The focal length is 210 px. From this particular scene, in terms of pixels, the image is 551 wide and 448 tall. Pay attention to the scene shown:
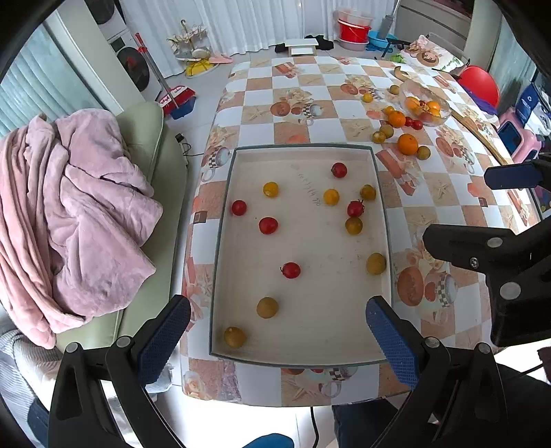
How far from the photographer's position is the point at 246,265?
10.69 inches

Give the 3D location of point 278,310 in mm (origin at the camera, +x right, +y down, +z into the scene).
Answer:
(1, 92, 248)

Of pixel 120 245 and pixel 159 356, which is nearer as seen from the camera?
pixel 159 356

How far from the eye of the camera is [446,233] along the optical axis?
3.04 inches

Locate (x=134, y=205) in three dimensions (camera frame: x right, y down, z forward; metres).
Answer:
(-0.351, -0.072, 0.435)

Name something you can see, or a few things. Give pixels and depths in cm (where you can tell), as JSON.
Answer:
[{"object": "pale green sofa", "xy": [154, 137], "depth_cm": 61.0}, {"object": "pink fleece blanket", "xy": [69, 206]}]

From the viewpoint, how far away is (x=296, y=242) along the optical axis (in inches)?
10.76

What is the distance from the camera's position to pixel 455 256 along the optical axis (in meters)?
0.073

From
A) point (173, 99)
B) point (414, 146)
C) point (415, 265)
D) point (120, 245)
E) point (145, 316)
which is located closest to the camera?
point (415, 265)

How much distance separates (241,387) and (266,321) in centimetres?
10.0

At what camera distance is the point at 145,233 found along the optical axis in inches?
19.22

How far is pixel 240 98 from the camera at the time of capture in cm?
39.8

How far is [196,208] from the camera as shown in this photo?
1.025 feet

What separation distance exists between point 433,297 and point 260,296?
0.237 meters

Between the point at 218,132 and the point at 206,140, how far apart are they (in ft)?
3.125

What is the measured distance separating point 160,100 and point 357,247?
1574 mm

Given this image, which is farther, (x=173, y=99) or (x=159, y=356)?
(x=173, y=99)

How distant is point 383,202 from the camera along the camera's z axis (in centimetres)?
24.8
